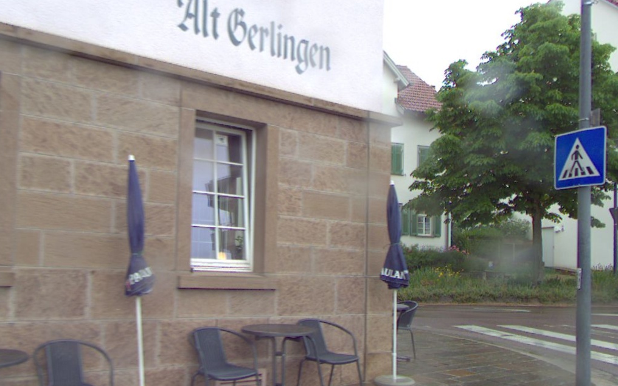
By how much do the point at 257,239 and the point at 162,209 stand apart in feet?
3.79

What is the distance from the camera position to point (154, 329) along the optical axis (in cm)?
505

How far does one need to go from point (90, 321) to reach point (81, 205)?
0.92 m

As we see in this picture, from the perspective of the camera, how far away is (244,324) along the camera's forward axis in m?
5.67

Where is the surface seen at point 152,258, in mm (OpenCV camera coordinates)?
(-1383, 549, 5136)

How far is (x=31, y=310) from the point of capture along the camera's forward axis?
4.35 meters

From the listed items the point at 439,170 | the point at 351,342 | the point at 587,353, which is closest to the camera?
the point at 351,342

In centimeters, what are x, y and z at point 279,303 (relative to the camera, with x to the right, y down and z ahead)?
(-30, 107, 600)

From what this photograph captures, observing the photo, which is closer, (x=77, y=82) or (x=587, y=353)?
(x=77, y=82)

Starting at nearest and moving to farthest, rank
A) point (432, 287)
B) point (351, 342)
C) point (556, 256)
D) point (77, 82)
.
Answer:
1. point (77, 82)
2. point (351, 342)
3. point (432, 287)
4. point (556, 256)

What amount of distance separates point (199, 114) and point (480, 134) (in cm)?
1595

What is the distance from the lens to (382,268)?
668 centimetres

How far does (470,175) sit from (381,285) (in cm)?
1453

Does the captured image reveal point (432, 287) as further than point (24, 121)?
Yes

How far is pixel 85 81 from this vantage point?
4838 millimetres

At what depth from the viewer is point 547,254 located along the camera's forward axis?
35061 mm

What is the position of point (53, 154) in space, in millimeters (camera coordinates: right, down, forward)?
(-2043, -301, 4600)

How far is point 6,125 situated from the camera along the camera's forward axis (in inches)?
171

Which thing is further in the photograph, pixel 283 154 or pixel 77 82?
pixel 283 154

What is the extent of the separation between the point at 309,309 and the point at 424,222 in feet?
76.9

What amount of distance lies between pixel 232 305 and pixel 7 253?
212 centimetres

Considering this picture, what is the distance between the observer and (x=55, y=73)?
469 cm

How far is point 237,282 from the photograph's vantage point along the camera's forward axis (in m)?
5.59
